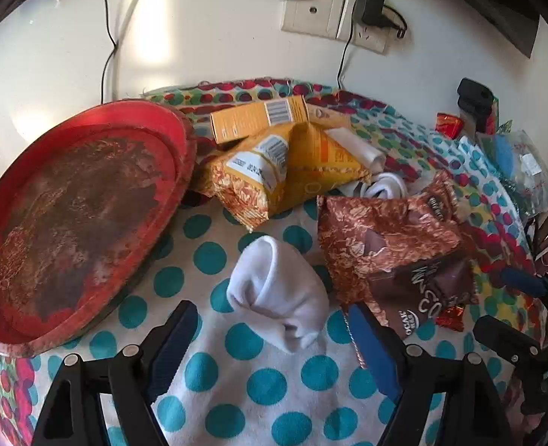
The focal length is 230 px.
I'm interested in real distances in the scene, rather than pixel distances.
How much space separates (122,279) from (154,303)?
3.7cm

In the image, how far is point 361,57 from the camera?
287 mm

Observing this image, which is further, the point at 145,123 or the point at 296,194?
the point at 145,123

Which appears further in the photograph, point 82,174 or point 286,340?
point 82,174

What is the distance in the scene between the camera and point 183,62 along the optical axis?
27.3 cm

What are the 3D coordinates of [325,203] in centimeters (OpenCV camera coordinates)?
(3.2, -1.2, 14.1)

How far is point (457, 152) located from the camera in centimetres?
33.3

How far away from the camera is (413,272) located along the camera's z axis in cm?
11.4

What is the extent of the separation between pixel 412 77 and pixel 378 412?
1.582 ft

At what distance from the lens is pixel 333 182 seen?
6.71 inches

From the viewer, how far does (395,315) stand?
4.55 inches

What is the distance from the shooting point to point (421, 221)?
13.1 centimetres

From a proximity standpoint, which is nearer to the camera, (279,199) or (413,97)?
(279,199)

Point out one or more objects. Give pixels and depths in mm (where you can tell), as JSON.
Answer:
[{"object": "socket", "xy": [373, 34]}, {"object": "worn red tray", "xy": [80, 223], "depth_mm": 160}, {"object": "yellow snack bag", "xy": [257, 174], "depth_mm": 131}, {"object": "clear plastic bag", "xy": [520, 166]}, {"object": "charger", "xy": [370, 4]}, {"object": "rolled white sock", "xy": [276, 291], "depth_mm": 103}]

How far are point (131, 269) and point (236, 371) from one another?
0.085m

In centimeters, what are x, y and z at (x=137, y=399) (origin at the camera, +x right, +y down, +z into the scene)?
(-3.8, 4.8, 4.1)

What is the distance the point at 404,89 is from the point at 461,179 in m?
0.195

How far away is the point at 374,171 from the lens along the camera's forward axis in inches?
7.24
